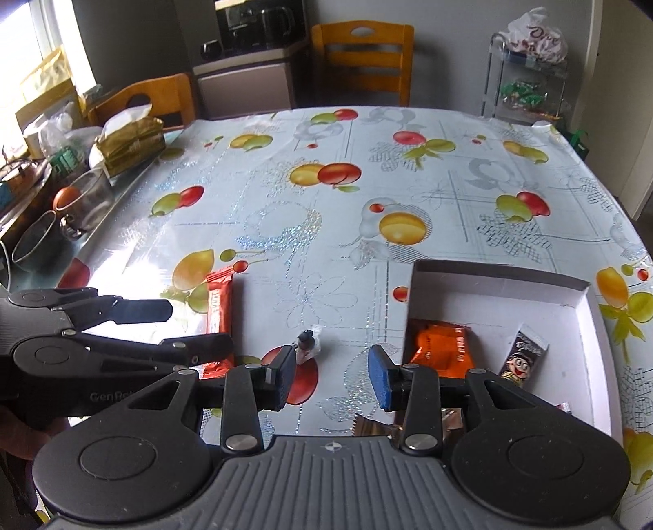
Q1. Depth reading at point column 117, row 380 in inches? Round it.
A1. Approx. 4 in

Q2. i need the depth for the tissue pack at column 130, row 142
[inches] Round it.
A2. Approx. 18 in

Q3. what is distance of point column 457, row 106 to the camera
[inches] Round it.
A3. Approx. 48 in

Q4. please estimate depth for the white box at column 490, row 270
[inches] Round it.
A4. Approx. 10 in

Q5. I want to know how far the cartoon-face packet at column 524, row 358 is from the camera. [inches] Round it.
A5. Approx. 8 in

